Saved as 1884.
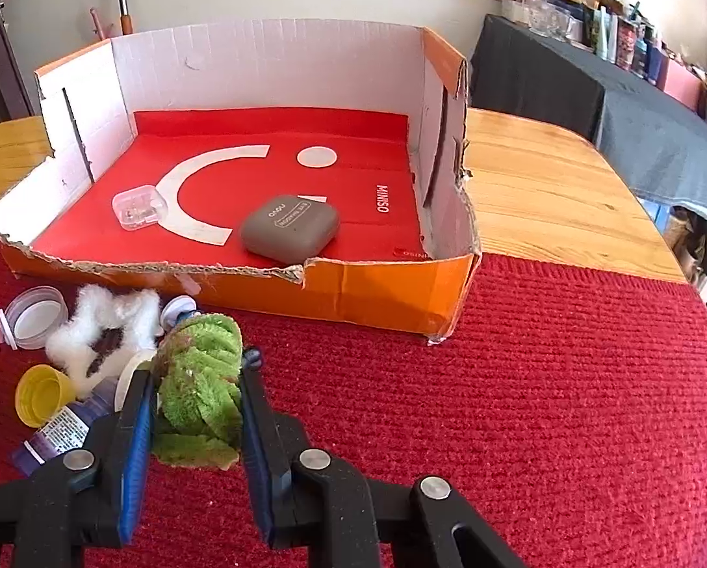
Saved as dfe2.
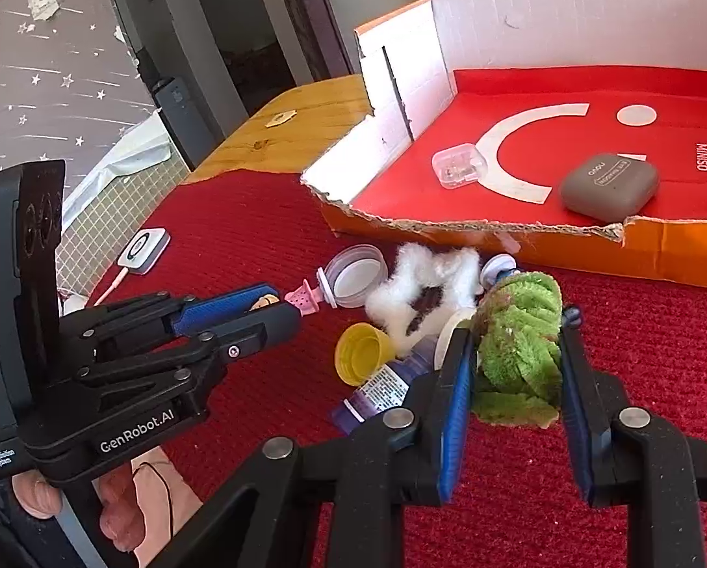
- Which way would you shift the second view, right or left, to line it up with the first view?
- Left.
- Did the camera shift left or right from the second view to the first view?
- Right.
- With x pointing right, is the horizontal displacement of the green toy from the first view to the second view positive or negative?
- Positive.
